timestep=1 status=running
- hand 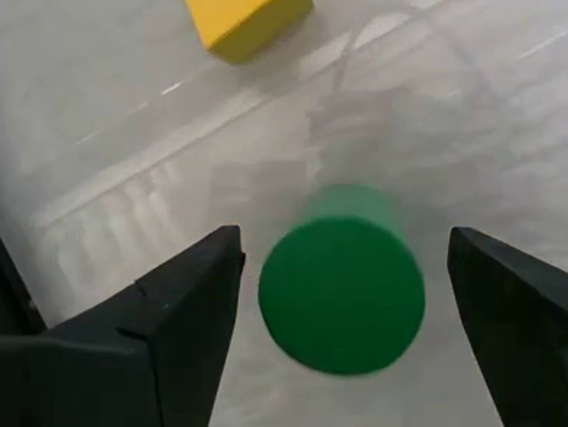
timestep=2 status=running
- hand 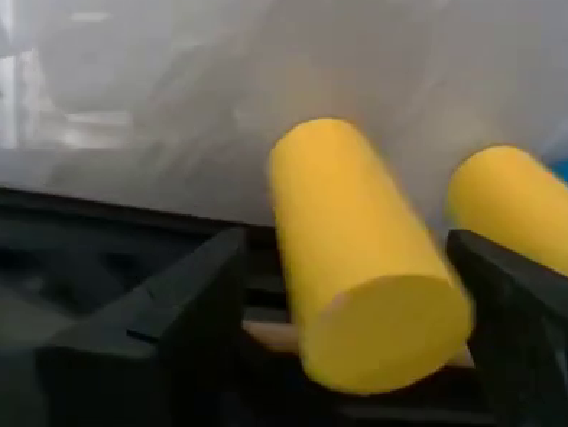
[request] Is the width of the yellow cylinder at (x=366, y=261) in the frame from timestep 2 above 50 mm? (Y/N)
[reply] N
